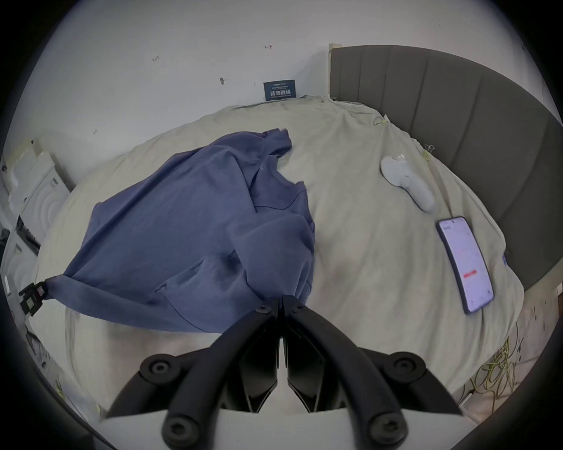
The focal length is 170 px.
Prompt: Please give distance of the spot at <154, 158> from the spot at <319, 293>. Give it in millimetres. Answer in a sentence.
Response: distance from the spot at <154, 158> to the spot at <319, 293> is roughly 645 mm

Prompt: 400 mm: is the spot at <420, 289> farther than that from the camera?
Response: No

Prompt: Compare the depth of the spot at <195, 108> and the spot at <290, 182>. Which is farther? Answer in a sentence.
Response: Of the spot at <195, 108> and the spot at <290, 182>, the camera is farther from the spot at <195, 108>.

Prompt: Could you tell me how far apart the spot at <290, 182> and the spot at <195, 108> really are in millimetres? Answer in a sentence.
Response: Measured in 3D, the distance from the spot at <290, 182> to the spot at <195, 108> is 903 mm.

